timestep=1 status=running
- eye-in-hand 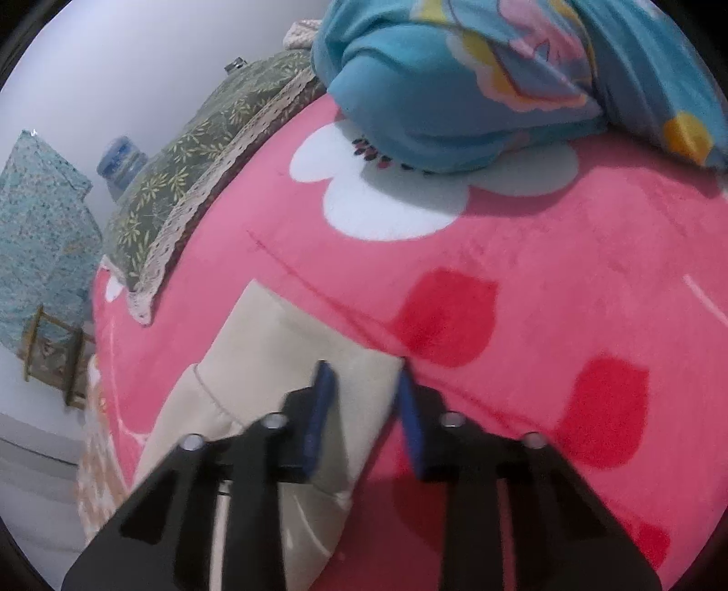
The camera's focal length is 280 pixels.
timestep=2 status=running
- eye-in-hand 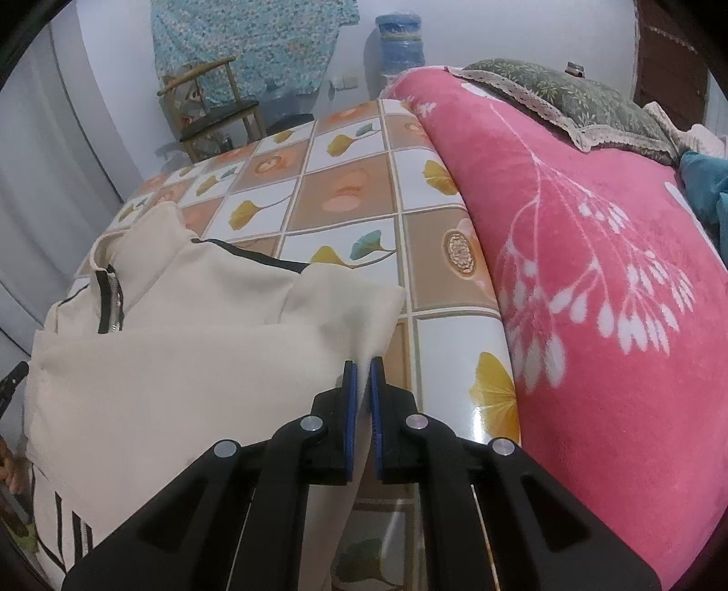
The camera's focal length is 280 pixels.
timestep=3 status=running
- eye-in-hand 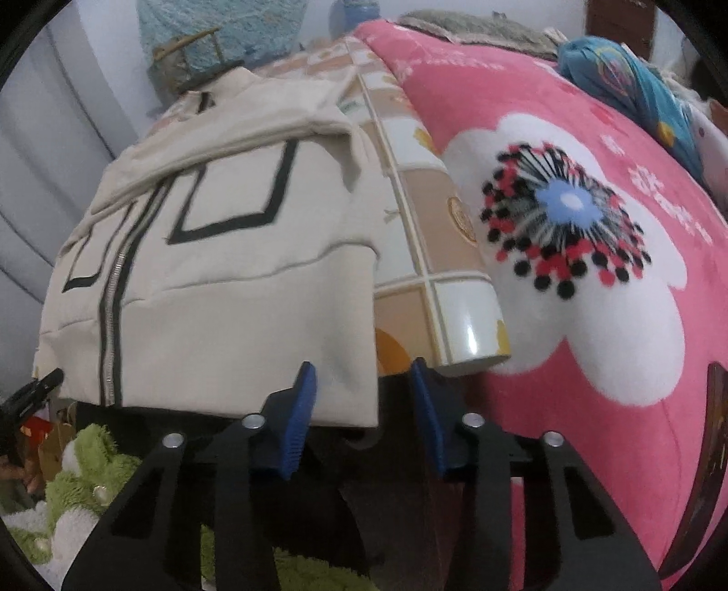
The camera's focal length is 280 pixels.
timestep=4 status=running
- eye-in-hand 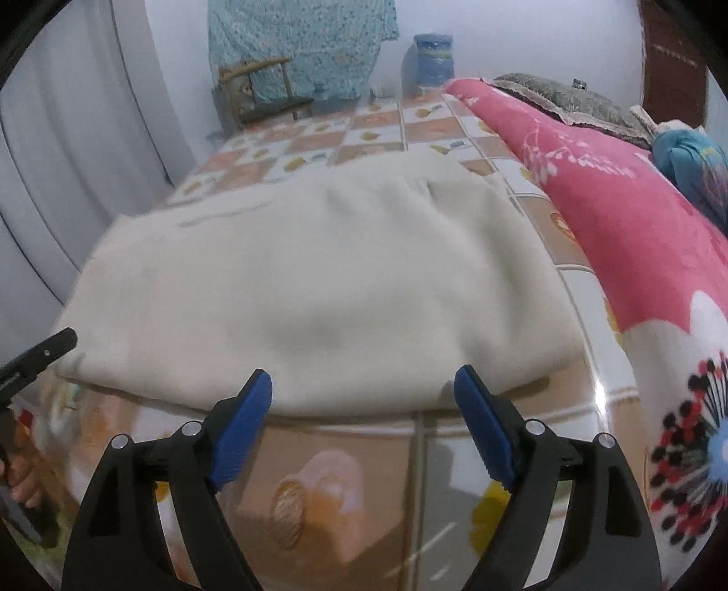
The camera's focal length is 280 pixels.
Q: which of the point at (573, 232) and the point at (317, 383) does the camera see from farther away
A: the point at (573, 232)
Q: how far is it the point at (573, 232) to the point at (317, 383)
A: 243 mm
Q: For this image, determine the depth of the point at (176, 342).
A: 153 mm
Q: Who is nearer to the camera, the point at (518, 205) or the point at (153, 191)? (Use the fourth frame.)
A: the point at (518, 205)
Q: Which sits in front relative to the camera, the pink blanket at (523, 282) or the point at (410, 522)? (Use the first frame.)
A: the point at (410, 522)
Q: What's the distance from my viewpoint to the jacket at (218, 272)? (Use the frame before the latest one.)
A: 178 mm
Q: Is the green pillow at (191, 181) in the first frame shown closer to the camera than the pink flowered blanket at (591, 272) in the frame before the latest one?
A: nope
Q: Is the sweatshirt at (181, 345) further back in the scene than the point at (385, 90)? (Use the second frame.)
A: nope
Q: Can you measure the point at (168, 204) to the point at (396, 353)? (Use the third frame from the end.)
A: 229 mm
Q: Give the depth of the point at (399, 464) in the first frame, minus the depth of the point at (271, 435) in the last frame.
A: -45 mm
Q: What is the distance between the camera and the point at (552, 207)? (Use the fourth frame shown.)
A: 207 mm
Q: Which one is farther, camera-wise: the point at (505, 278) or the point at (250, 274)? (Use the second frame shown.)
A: the point at (250, 274)
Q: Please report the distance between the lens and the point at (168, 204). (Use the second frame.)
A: 197 mm
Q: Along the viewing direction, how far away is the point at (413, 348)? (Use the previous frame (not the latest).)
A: 129 mm
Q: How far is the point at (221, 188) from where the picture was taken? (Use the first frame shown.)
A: 256 mm
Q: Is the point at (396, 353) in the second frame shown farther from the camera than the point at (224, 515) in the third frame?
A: yep
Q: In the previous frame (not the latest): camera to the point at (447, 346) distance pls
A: 125 mm
